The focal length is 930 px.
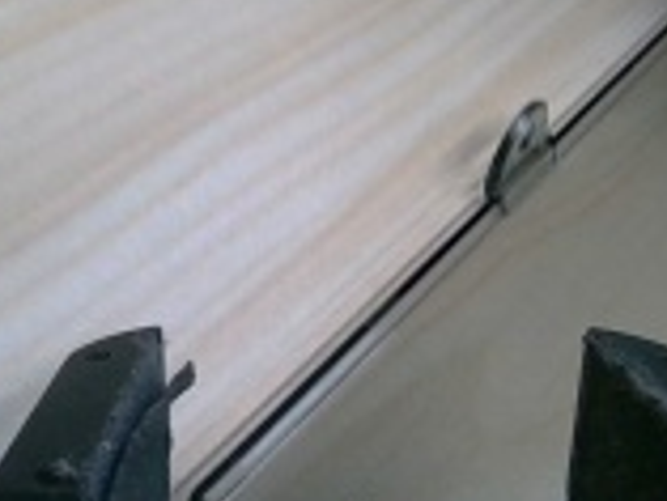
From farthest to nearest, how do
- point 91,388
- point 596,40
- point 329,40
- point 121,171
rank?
1. point 596,40
2. point 329,40
3. point 121,171
4. point 91,388

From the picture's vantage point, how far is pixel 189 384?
0.126 m

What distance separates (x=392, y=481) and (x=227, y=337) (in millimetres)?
32

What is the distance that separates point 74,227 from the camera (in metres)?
0.136

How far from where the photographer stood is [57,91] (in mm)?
150

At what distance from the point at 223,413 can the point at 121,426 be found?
51 millimetres

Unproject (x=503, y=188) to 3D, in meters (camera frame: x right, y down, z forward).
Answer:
(0.030, -0.011, 0.168)

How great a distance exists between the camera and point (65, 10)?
0.526 ft

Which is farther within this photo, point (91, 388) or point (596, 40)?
point (596, 40)

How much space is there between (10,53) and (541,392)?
3.99 inches

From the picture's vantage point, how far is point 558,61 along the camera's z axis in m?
0.197

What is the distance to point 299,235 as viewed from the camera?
0.149m

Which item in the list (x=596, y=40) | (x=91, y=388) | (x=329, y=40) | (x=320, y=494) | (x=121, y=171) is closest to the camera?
(x=91, y=388)

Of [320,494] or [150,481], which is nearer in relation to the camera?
[150,481]

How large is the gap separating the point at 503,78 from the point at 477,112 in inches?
0.51

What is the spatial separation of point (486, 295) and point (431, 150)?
0.100ft

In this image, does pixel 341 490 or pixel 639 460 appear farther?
pixel 341 490

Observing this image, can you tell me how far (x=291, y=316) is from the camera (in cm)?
13.9

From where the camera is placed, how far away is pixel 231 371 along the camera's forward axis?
0.429 ft

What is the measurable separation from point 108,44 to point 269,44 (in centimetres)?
2.9

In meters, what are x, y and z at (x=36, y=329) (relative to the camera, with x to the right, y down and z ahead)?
(-0.041, 0.011, 0.124)

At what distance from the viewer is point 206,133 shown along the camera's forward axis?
0.507ft

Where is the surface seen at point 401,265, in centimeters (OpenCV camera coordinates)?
(1.1, 0.3, 15.2)
